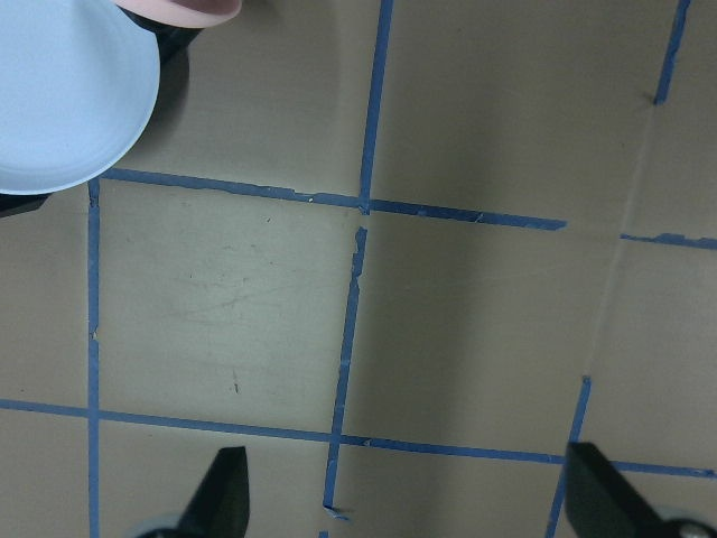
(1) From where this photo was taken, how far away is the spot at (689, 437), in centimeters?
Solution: The depth of the spot at (689, 437) is 52.7 cm.
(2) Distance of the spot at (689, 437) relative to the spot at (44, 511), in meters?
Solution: The spot at (44, 511) and the spot at (689, 437) sit about 0.669 m from each other.
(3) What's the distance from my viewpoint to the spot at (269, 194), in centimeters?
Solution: Looking through the camera, the spot at (269, 194) is about 46.1 cm away.
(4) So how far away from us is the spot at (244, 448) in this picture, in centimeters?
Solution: The camera sees the spot at (244, 448) at a depth of 52.3 cm.
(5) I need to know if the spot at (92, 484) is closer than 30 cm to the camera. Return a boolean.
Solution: False
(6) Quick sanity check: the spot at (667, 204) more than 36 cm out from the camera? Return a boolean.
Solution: True
